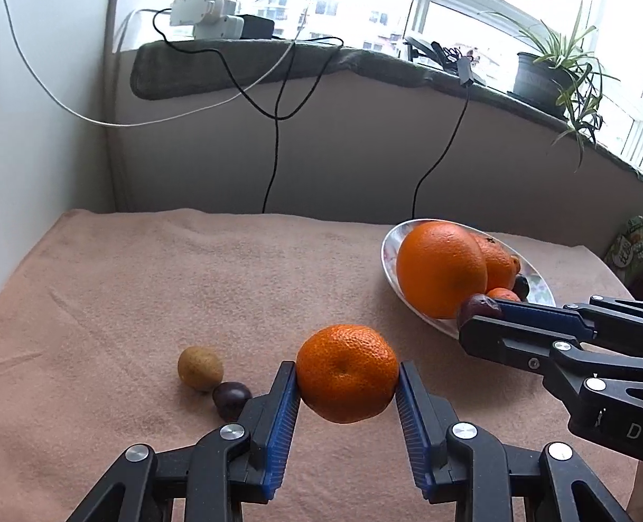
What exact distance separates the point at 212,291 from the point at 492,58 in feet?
4.58

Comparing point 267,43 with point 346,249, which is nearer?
point 346,249

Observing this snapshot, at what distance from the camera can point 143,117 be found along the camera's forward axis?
0.39m

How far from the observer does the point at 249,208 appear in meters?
0.49

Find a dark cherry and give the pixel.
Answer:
[230, 398]

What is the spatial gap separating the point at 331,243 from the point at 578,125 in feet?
1.47

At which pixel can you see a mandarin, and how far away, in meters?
[348, 379], 0.098 meters

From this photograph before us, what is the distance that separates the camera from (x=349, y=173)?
478mm

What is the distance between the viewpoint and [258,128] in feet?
1.39

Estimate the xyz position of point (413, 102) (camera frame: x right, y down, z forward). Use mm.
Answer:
(130, -235, 424)

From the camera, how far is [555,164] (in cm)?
50.2

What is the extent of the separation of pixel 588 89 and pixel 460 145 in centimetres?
29.1

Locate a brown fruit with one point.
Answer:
(201, 369)

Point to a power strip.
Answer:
(203, 17)

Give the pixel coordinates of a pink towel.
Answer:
[169,294]

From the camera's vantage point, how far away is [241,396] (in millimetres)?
171

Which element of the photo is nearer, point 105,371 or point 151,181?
point 105,371

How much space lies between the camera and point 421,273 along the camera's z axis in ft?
0.66

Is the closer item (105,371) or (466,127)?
(105,371)

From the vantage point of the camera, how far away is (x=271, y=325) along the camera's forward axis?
0.23 meters

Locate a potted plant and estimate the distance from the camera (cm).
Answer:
(560, 68), 38.1 cm

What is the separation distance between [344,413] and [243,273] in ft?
0.64

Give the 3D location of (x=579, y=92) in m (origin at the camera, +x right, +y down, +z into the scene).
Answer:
(0.427, -0.305, 0.368)
